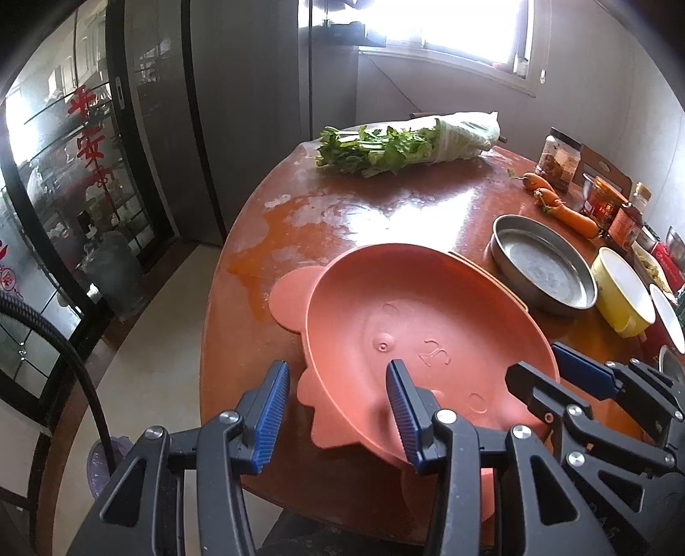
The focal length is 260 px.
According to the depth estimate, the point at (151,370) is 88 centimetres from the camera.
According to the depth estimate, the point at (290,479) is 11 centimetres from the camera.
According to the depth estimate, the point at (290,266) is 20 centimetres from the camera.
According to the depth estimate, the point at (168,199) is 119 centimetres from the camera.
